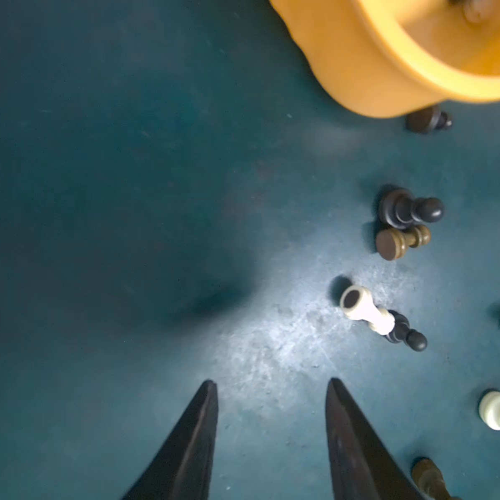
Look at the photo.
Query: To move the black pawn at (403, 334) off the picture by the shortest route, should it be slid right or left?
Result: right
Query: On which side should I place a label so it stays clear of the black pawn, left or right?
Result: left
